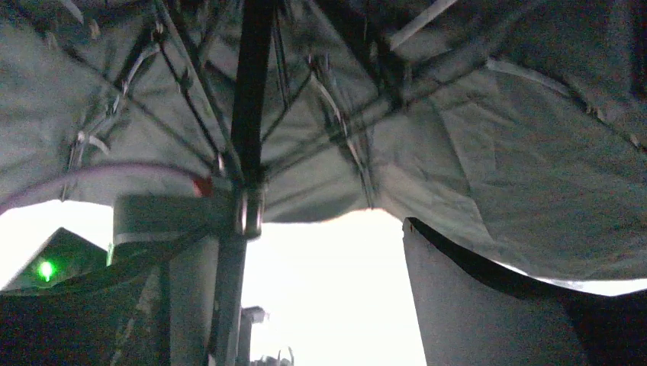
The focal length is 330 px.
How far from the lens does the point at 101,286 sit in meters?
0.069

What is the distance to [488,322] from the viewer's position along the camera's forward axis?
71 mm

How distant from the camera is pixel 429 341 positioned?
111 millimetres

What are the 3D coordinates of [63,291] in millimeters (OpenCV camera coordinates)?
(-51, 21, 63)

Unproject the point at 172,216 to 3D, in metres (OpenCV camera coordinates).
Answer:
(-0.070, 0.015, 0.146)

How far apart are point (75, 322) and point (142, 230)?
0.278ft

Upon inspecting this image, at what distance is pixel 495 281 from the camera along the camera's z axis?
7.5 cm

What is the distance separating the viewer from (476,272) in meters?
0.083

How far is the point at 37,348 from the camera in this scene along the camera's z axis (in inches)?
2.19

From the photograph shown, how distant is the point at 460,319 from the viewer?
8.6 cm

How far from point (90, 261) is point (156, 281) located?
15.5 centimetres

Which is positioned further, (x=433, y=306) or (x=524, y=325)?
(x=433, y=306)

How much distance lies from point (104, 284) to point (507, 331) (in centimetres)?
8.4

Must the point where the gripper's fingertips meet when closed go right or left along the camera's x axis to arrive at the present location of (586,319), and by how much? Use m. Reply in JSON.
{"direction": "right", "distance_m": 0.042}

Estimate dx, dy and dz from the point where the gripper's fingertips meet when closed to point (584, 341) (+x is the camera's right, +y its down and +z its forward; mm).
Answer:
(44, 5, -100)

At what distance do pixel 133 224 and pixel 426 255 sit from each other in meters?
0.118

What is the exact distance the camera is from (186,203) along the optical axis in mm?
151

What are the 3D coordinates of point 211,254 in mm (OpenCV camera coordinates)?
(-45, 28, 126)

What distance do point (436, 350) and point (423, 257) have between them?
0.030 metres

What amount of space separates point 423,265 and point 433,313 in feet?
0.059

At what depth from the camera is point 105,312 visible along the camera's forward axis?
2.65 inches

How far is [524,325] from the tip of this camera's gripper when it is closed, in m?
0.100

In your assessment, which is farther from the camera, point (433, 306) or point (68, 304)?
point (433, 306)
